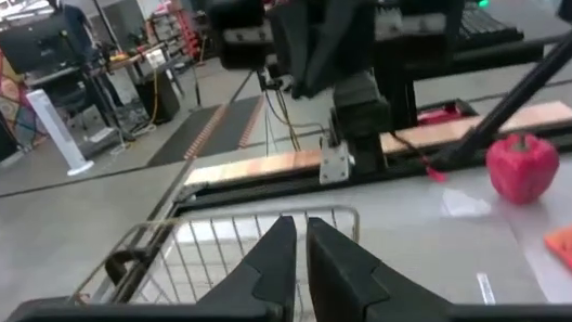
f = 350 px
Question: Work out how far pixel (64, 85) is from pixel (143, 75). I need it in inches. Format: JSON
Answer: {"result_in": 33.6}

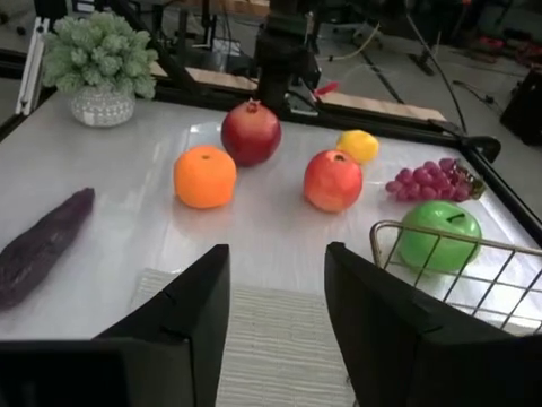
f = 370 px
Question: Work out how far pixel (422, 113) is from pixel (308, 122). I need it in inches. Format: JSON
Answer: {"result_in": 11.4}

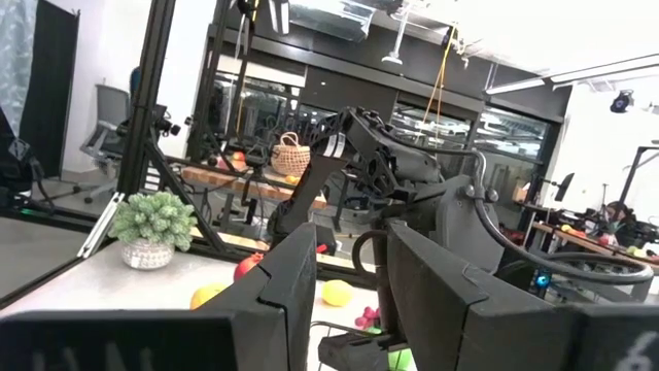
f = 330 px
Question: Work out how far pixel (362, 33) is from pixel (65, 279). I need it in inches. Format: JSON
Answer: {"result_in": 170.9}

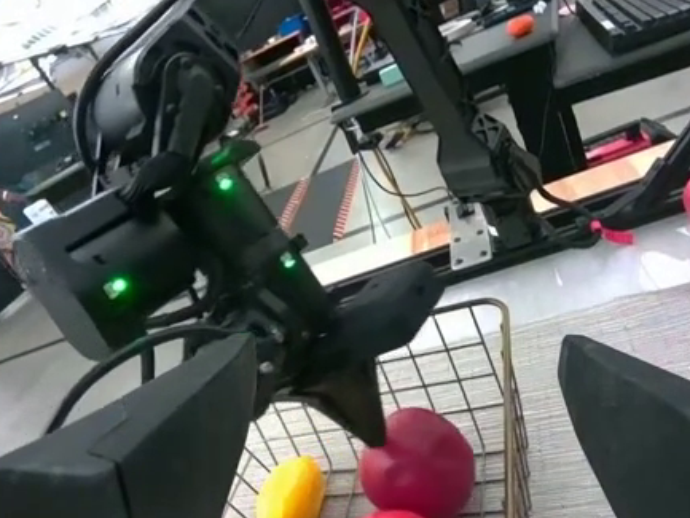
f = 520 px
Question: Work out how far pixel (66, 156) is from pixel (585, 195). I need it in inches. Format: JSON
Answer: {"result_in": 161.2}

